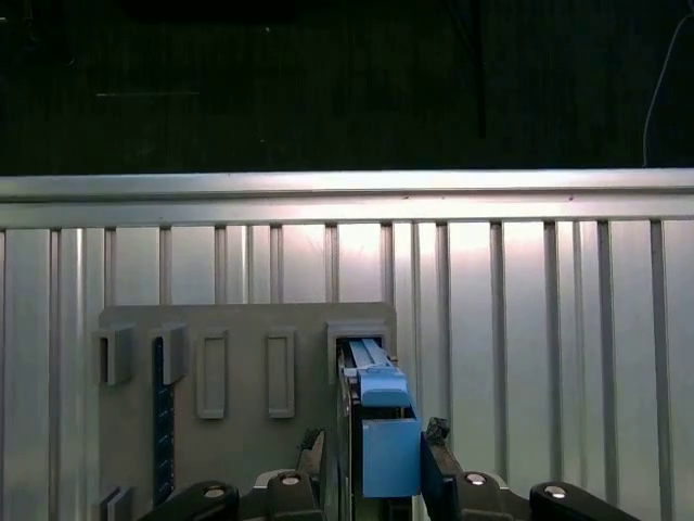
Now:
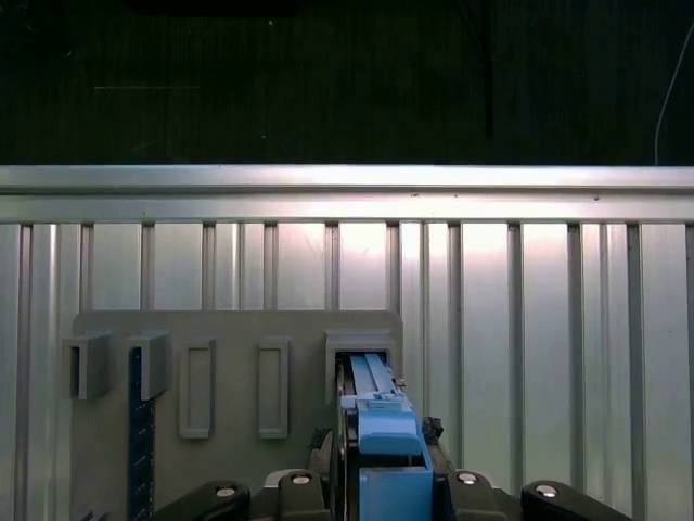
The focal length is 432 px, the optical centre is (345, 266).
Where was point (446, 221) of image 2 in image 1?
[434, 221]
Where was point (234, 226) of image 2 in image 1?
[243, 228]
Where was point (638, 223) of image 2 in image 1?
[607, 220]
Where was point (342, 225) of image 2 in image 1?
[340, 226]
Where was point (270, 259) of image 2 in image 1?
[276, 258]
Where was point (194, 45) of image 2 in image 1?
[194, 51]
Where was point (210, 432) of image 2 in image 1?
[225, 413]
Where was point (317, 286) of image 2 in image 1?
[318, 281]
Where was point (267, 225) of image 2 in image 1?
[273, 227]
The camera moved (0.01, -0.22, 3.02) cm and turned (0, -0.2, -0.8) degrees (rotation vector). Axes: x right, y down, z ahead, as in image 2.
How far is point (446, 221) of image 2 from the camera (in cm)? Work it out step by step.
Match in image 1: (434, 221)
Lens distortion: small
Without the rotation = (434, 221) rotated by (0, 0.2, 0.8) degrees = (436, 222)
Shift in x = 436 - 446 = -10 px
Pixels from centre = 436 - 345 = 91 px
Depth = (focal length * move right - pixels from centre * move ahead) / shift = (432 * 0.01 - 91 * 3.02) / (-10) = (4.32 - 274.82) / (-10) = -270.5 / (-10) = 27.1 cm
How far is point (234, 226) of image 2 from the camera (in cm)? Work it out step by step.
Match in image 1: (243, 228)
Lens distortion: small
Without the rotation = (243, 228) rotated by (0, 0.2, 0.8) degrees = (245, 227)
Shift in x = 245 - 234 = 11 px
Pixels from centre = 245 - 345 = -100 px
Depth = (focal length * move right - pixels from centre * move ahead) / shift = (432 * 0.01 - (-100) * 3.02) / 11 = (4.32 - (-302)) / 11 = 306.32 / 11 = 27.8 cm
